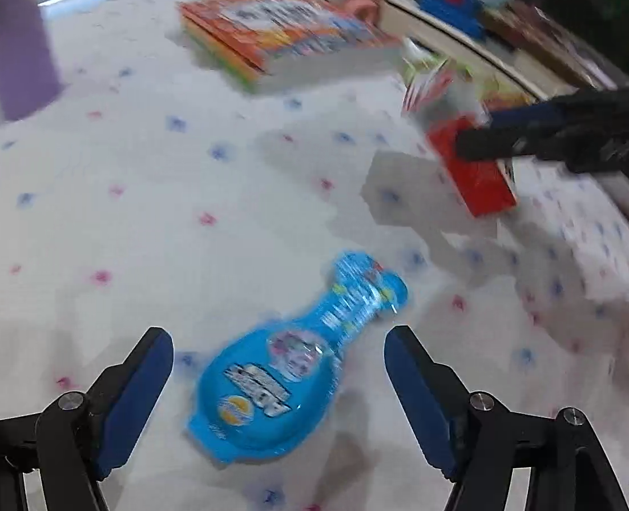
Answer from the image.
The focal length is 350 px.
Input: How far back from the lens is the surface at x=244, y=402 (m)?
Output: 0.109
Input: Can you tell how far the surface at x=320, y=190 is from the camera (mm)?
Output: 191
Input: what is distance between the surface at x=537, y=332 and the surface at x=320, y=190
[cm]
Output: 14.5
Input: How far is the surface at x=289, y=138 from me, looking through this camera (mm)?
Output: 212
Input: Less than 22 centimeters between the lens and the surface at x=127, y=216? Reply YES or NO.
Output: YES
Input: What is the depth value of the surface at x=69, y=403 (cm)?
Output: 6.3
